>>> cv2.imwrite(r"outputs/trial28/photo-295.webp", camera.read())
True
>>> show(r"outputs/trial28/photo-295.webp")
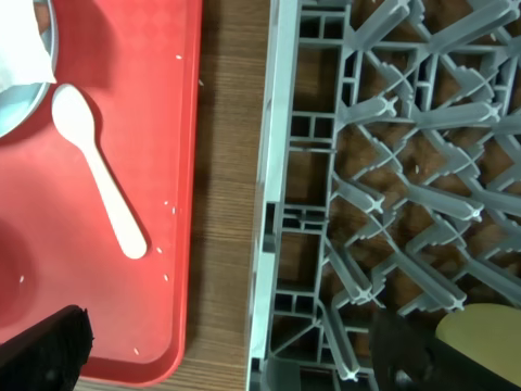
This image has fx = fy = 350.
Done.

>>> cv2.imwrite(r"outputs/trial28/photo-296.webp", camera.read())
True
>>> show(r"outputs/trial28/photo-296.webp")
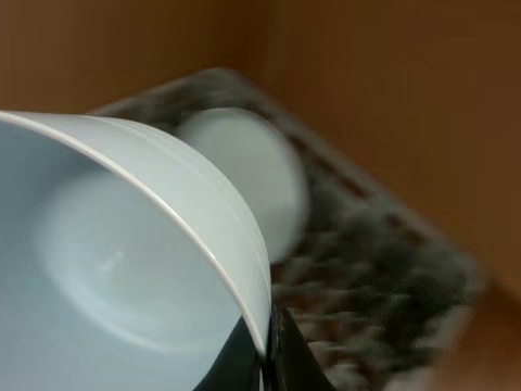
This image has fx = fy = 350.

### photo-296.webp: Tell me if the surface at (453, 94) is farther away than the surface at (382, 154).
no

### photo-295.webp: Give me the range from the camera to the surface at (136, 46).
10.9 in

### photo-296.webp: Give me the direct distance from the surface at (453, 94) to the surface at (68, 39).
17.5 in

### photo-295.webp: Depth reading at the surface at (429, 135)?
10.9 in

